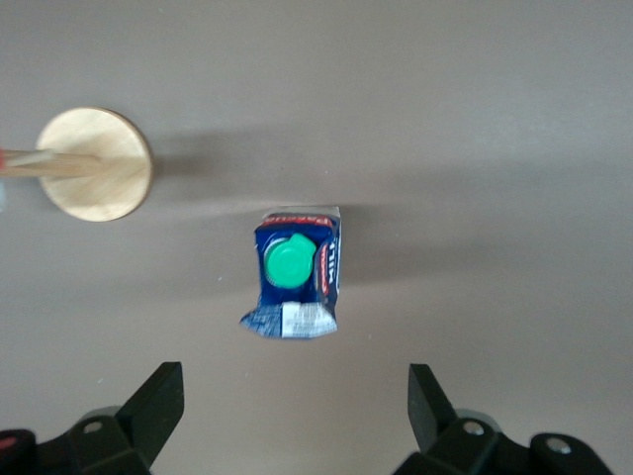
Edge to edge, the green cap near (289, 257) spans 0.031m.
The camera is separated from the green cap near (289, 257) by 0.251m.
